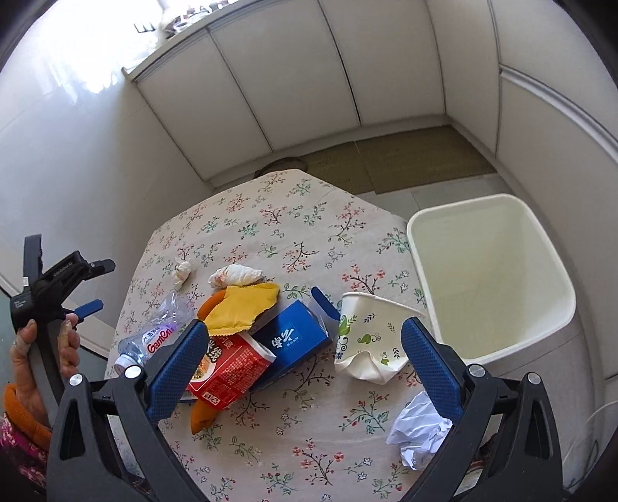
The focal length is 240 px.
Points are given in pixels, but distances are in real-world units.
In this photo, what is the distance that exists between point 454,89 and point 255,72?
0.775 meters

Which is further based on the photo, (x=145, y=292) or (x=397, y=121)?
(x=397, y=121)

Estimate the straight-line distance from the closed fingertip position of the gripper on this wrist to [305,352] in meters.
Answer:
0.112

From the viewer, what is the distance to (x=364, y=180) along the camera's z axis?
808 mm

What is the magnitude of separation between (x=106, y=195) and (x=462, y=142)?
1359mm

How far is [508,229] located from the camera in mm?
295

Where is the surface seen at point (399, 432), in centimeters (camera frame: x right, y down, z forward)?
(8.1, 14.9, 14.8)

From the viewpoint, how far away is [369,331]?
0.715ft

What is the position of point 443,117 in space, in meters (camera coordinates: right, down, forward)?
(0.638, -0.637, 0.819)

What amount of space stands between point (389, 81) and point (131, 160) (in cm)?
104.4

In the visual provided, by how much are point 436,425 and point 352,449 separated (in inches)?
3.80

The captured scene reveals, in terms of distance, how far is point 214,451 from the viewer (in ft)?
0.691

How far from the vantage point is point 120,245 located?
0.606 meters

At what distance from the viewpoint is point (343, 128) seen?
911 mm

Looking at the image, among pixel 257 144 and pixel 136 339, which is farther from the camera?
pixel 257 144

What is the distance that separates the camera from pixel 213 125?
87.3 cm

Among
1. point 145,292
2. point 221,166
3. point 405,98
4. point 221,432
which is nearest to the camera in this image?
point 221,432

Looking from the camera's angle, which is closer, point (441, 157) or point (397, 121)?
point (441, 157)

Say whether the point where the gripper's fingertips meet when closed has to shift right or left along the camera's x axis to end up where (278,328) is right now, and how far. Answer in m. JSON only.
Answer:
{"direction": "left", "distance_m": 0.029}

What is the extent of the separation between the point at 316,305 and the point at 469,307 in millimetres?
385

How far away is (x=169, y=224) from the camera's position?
570 mm

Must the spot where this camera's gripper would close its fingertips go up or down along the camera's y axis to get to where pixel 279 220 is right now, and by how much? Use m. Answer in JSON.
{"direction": "up", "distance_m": 0.099}

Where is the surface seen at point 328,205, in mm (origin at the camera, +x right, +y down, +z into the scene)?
(42, -86, 397)

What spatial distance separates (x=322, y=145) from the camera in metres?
1.001

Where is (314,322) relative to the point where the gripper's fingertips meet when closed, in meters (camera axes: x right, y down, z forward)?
(0.009, 0.032, 0.108)

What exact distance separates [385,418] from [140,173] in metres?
1.003

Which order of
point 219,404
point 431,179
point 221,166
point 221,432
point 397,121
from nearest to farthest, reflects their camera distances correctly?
point 219,404
point 221,432
point 431,179
point 397,121
point 221,166
